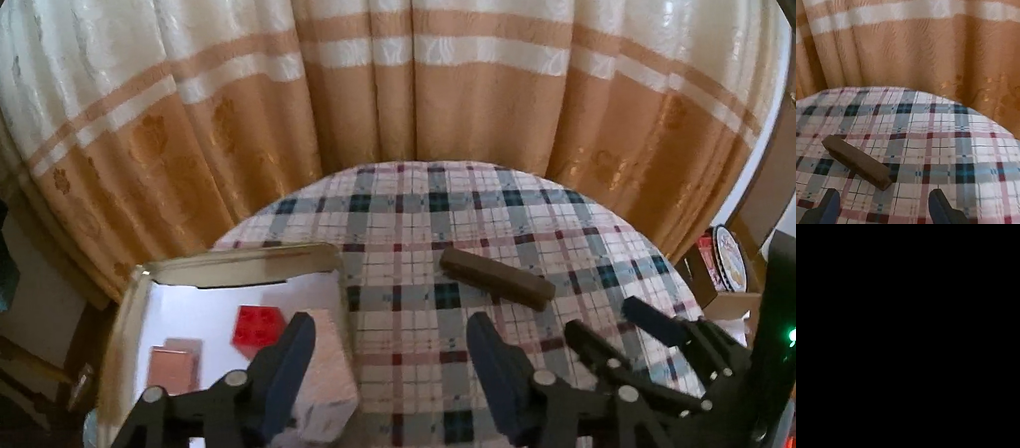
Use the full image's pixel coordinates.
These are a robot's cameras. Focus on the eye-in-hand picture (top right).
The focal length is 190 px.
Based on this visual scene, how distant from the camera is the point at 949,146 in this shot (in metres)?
0.215

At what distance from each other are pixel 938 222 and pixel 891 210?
0.084m

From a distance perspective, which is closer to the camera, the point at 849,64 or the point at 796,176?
the point at 796,176

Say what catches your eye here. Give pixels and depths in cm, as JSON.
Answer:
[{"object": "brown bar", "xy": [857, 162], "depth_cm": 18.1}]

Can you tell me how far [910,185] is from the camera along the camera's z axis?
0.179m

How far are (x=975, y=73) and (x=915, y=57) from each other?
0.123 metres

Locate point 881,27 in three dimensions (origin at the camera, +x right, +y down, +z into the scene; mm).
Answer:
(-42, -153, 314)

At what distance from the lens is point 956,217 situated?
80 mm

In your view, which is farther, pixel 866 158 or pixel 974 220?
pixel 866 158

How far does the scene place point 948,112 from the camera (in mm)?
262

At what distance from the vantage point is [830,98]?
318mm

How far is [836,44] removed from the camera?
354mm

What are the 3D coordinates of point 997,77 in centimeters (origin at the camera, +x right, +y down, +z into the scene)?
(17.8, -7.4, 34.3)

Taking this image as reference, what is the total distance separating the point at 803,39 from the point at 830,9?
0.105 metres

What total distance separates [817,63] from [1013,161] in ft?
1.401

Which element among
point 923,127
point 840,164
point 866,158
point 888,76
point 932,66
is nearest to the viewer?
point 866,158

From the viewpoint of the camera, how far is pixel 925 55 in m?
0.320

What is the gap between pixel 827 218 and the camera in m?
0.077
